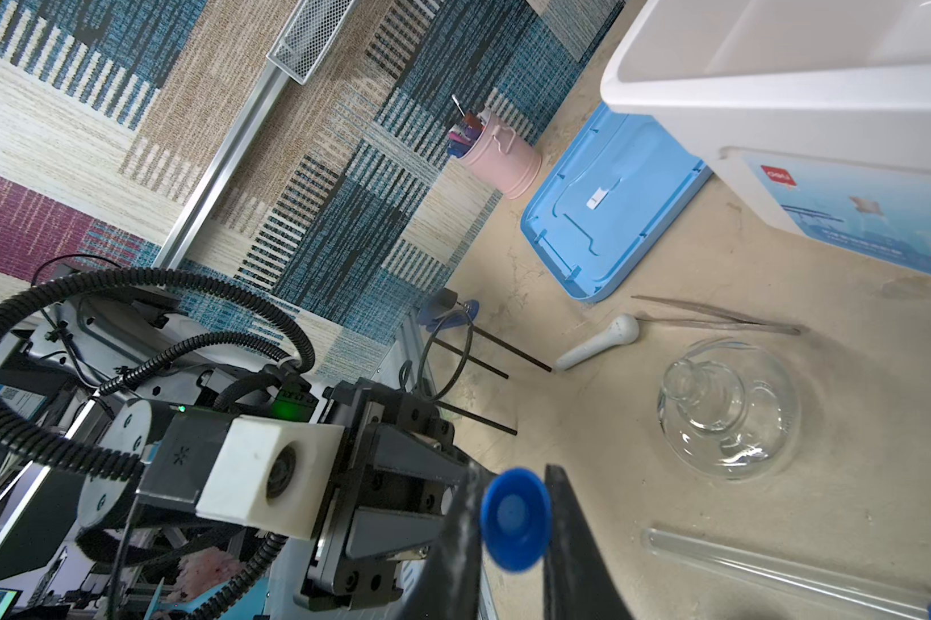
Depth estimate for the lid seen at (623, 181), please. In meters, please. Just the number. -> 0.452
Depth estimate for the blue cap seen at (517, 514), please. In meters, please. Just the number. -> 0.078
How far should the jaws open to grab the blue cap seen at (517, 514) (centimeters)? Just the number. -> 1.4
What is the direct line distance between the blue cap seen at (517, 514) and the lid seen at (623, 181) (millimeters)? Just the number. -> 423
